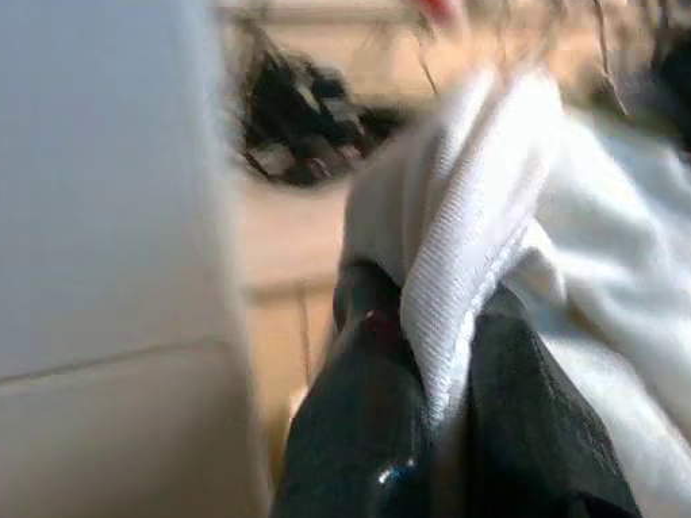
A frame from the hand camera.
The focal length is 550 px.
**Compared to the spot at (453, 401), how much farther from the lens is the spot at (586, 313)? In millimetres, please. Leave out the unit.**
39

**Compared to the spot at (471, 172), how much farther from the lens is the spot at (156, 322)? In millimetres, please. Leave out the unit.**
176

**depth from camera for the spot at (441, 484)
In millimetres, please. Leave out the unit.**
62

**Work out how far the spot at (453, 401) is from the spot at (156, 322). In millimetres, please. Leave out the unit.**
210

